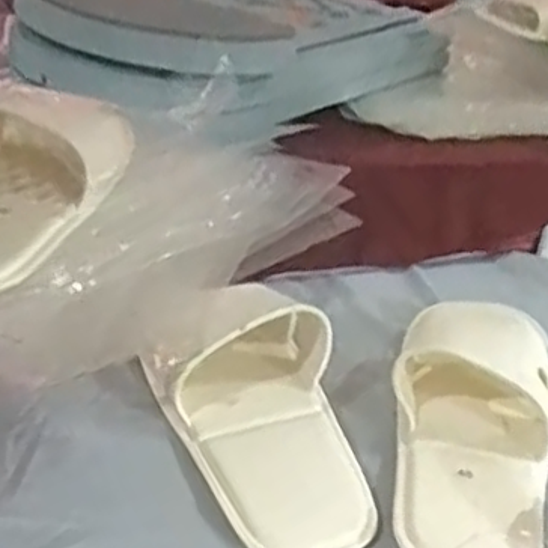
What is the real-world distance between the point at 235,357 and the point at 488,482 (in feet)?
0.645

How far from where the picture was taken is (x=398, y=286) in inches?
30.38

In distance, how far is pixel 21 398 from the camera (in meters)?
0.582

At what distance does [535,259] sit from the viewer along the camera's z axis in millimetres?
827

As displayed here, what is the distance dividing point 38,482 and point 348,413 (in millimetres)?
210

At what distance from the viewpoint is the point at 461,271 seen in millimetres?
806

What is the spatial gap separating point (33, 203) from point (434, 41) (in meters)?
0.717

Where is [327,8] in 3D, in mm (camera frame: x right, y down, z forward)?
(69, -328, 1189)

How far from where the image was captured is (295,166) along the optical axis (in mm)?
861

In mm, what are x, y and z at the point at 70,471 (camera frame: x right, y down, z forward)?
(-124, 121, 555)

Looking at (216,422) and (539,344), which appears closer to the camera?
(216,422)

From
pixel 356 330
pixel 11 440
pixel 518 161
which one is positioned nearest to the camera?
pixel 11 440

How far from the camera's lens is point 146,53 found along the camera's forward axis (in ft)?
2.917

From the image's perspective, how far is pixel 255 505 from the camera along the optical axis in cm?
53.1

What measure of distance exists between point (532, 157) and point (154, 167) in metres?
0.489

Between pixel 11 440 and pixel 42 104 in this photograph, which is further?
pixel 42 104

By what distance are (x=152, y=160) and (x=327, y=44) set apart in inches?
16.40

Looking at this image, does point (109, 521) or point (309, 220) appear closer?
point (109, 521)

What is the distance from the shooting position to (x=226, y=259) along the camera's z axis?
693 millimetres

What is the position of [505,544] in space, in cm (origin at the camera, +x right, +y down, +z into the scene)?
(13.4, 15.6, 50.9)

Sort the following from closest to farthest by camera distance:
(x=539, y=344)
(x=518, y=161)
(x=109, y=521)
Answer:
(x=109, y=521)
(x=539, y=344)
(x=518, y=161)

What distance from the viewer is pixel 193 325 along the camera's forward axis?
623 millimetres

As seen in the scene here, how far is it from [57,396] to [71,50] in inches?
16.47
